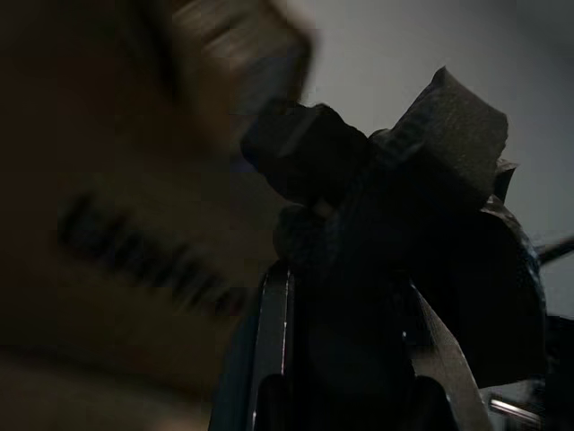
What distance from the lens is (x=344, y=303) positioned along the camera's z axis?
87 millimetres

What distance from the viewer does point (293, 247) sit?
9.8cm

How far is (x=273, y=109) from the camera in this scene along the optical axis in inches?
4.17

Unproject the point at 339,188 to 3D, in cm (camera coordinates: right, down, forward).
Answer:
(1.2, -0.6, 9.1)

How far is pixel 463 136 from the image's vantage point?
8.4 centimetres

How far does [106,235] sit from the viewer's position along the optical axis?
24.1cm

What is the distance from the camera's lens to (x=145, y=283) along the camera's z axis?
266mm

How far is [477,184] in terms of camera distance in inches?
3.18

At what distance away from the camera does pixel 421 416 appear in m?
0.063

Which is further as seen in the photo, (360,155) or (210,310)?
(210,310)

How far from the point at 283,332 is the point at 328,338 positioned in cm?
1.2

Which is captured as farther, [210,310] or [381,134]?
[210,310]

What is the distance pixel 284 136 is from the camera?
0.094 m

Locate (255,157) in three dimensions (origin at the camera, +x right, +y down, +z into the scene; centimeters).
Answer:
(-1.0, -1.5, 10.2)

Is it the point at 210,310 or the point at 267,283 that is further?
the point at 210,310

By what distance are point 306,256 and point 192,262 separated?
210 mm

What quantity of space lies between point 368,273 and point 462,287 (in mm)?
27

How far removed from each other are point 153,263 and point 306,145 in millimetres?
212

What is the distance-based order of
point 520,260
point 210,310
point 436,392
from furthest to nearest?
point 210,310 > point 520,260 > point 436,392

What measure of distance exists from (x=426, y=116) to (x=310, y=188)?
0.105 feet

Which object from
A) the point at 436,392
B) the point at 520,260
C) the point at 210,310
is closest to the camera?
the point at 436,392

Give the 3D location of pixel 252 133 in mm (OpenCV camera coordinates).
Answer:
(-11, -23, 104)

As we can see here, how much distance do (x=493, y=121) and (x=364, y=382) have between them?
2.73 inches
